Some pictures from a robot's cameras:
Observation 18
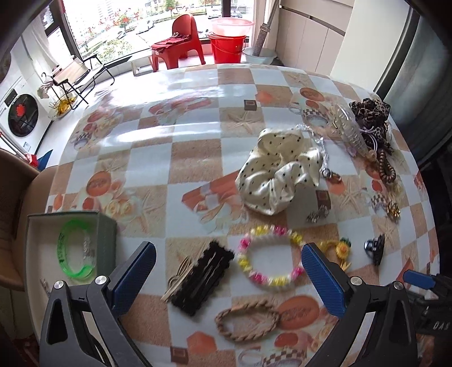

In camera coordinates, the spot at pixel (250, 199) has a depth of 7.0 inches.
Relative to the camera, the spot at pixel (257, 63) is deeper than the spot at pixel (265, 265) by 42.8 inches.
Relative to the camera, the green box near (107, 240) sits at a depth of 6.0 inches.
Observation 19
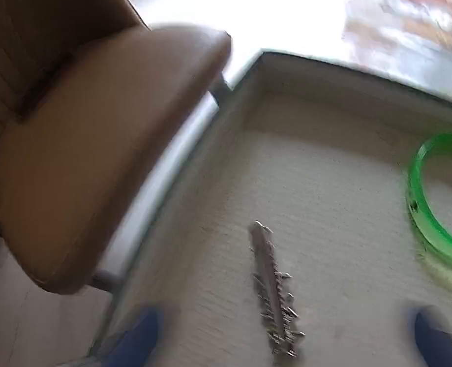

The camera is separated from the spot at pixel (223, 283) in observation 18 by 6.1 inches.
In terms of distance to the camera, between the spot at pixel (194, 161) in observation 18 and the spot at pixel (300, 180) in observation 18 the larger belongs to the spot at pixel (194, 161) in observation 18.
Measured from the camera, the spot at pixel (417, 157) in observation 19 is 5.4 inches away.
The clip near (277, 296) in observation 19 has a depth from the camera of 5.2 inches.
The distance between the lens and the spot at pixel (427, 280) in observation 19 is 4.6 inches.
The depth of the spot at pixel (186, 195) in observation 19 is 5.9 inches.
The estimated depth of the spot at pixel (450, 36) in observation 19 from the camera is 7.8 inches.
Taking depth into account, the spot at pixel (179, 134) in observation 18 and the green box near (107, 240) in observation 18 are 6.5 inches apart.
